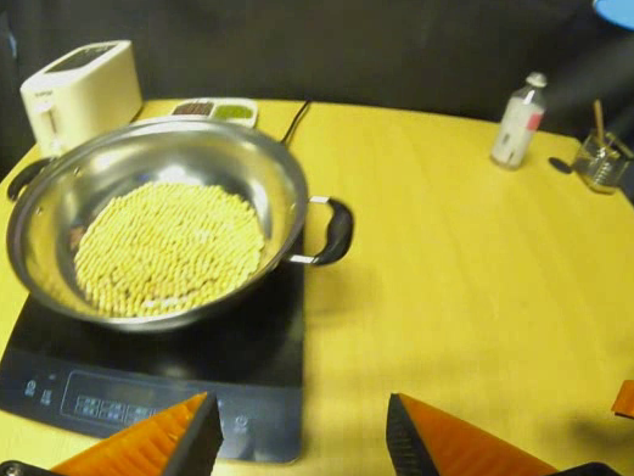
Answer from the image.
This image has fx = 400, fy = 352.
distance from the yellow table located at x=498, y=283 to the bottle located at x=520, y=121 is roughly 30.3 centimeters
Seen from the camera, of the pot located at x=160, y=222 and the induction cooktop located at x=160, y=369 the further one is the pot.
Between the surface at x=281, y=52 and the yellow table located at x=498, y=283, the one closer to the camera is the yellow table located at x=498, y=283.
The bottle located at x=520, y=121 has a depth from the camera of 51.9 centimeters.
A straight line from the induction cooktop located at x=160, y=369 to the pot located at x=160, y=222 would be 15.6 centimeters long.
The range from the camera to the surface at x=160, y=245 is 33.4 centimeters.
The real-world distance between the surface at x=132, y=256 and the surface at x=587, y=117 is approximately 86.6 centimeters.
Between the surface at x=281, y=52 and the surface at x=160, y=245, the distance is 49.9 centimeters.
